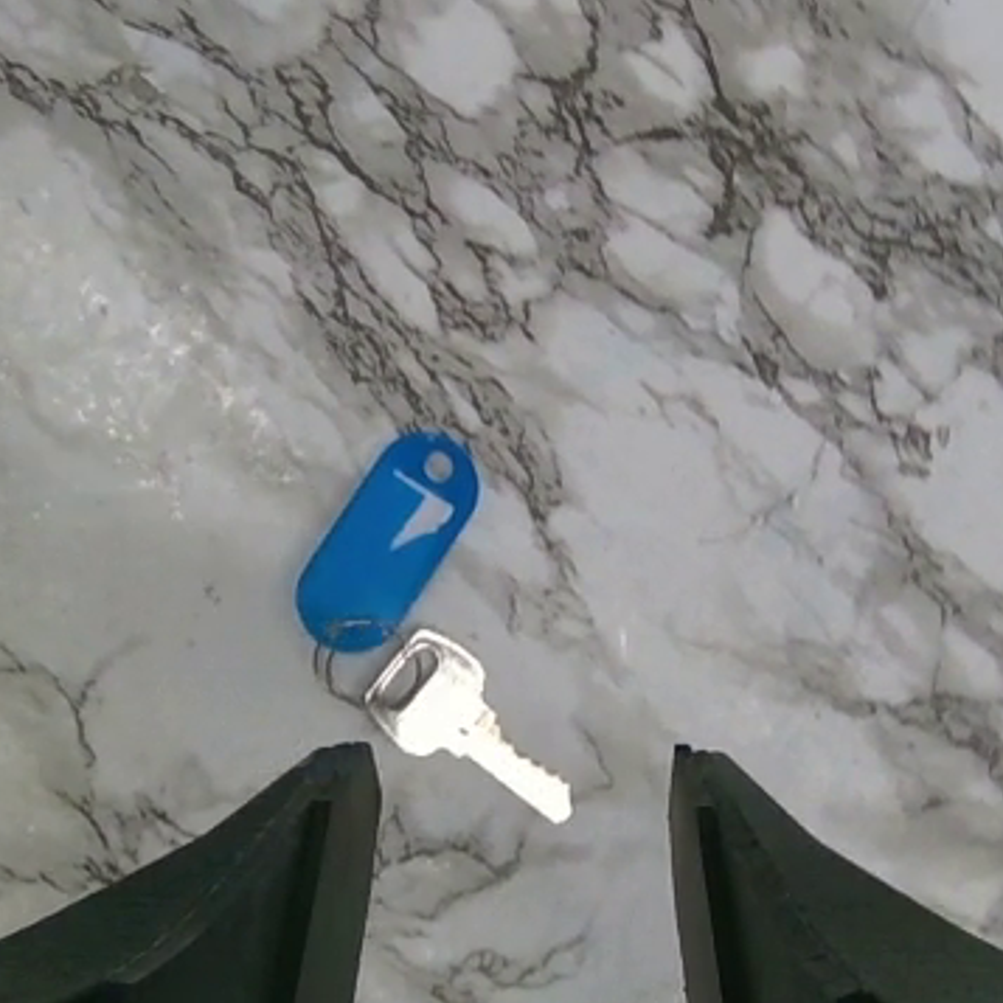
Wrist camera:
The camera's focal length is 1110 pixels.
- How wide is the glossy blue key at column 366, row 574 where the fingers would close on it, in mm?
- About 21 mm.
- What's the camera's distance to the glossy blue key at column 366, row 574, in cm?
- About 21.9 cm.
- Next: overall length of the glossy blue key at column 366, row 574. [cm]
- About 4.9 cm.
